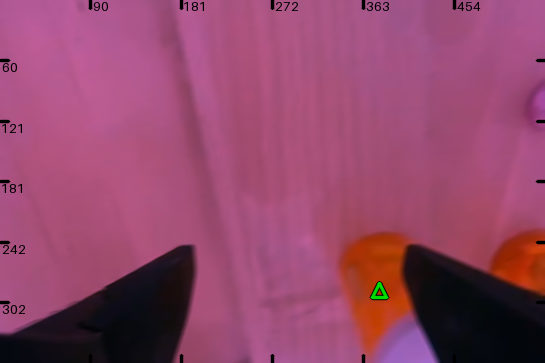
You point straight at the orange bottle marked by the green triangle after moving 0.035 m to the right and 0.026 m down.
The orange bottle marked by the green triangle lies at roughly 0.142 m from the camera.
